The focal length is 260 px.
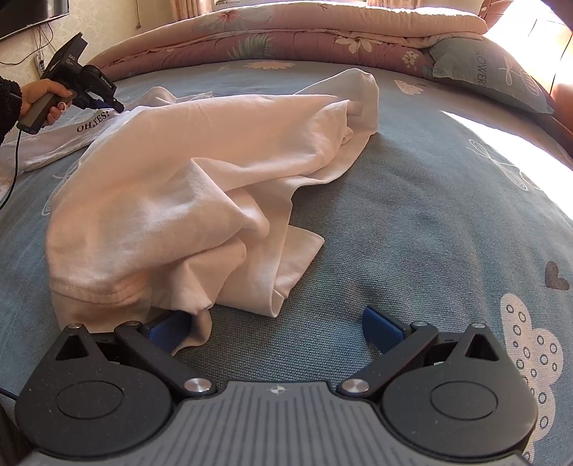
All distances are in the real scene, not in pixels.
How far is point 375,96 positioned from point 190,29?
2.894 ft

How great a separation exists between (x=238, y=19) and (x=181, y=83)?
38.8 cm

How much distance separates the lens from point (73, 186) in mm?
107

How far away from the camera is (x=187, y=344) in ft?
0.424

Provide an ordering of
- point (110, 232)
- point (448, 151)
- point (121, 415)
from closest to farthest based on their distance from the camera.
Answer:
point (121, 415)
point (110, 232)
point (448, 151)

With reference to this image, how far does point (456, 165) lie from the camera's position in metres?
0.249

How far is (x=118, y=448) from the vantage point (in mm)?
33

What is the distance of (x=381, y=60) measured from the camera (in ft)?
2.081

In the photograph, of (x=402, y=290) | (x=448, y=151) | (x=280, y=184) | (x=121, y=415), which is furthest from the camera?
(x=448, y=151)

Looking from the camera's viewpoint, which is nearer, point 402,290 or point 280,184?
point 402,290

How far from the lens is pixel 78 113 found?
56.6cm

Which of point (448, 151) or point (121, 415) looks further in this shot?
point (448, 151)

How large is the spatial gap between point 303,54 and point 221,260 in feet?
2.808

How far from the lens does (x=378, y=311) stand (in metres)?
0.124

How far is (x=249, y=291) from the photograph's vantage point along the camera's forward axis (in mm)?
146

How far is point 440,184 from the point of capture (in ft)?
0.730

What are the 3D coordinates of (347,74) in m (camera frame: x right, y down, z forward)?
(0.092, -0.224, 0.285)

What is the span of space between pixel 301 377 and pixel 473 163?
0.319 m

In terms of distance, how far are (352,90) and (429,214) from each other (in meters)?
0.192

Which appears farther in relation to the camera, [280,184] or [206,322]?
[280,184]

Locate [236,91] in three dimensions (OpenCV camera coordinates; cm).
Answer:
(-7.8, -30.2, 45.4)

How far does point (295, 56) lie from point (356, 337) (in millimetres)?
882

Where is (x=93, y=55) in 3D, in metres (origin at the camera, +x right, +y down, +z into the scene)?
(-1.443, -1.509, 1.309)
